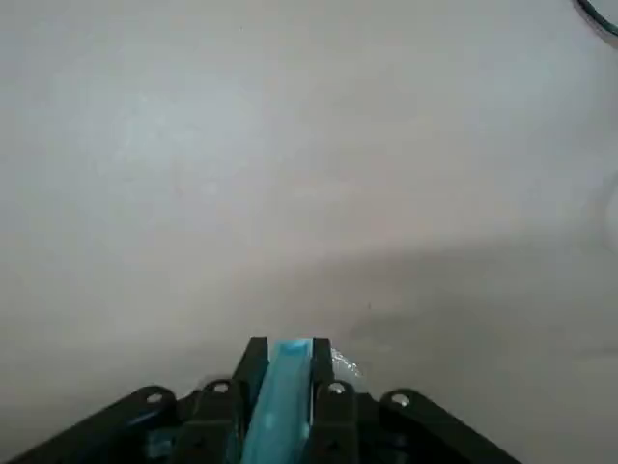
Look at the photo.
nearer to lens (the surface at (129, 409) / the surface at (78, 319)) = surface at (129, 409)
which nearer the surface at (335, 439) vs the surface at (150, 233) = surface at (335, 439)
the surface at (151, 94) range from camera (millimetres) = 338
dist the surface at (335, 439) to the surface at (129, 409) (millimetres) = 56
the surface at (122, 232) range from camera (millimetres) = 354
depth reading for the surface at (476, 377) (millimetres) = 379
